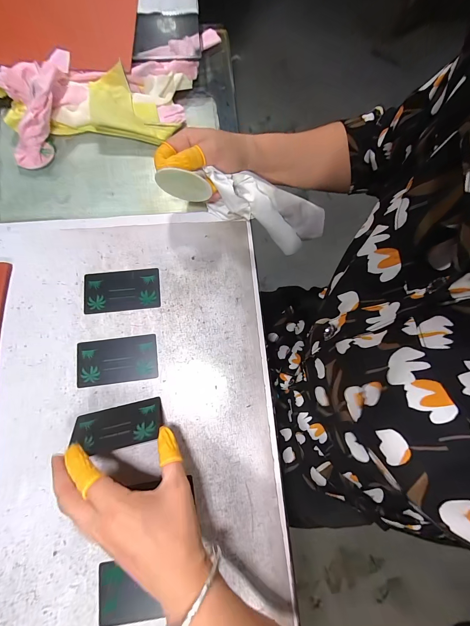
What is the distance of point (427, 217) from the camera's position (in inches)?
6.62

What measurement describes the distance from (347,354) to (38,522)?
1.069ft

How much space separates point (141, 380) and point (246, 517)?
0.17 metres

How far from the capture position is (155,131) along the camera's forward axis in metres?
0.36

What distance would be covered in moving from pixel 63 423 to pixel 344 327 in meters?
0.29

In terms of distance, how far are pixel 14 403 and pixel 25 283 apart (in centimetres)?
13.5

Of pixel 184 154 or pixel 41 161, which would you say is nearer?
pixel 184 154

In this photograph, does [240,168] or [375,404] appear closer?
[375,404]

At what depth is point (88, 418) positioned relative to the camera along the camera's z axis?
276 millimetres

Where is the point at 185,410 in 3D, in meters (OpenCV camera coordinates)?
(-0.053, 0.104, 0.288)

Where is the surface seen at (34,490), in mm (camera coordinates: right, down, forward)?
(-198, 175, 265)

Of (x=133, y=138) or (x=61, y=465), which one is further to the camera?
(x=133, y=138)

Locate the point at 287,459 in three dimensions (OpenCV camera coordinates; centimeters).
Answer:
(7.5, 21.2, 39.2)

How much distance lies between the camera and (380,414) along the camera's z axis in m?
0.16

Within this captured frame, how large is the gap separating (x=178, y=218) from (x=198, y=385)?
0.21 metres

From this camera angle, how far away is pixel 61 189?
0.35 meters

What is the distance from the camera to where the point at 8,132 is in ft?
1.18

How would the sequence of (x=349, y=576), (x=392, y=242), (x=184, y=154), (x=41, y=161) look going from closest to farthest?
(x=392, y=242)
(x=184, y=154)
(x=41, y=161)
(x=349, y=576)

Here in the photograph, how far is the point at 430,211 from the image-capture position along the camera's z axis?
6.57 inches

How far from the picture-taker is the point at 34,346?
0.30m

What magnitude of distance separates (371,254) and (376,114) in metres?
0.25

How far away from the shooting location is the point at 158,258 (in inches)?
12.87

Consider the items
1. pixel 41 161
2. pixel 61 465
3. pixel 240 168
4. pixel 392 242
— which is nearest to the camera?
pixel 392 242
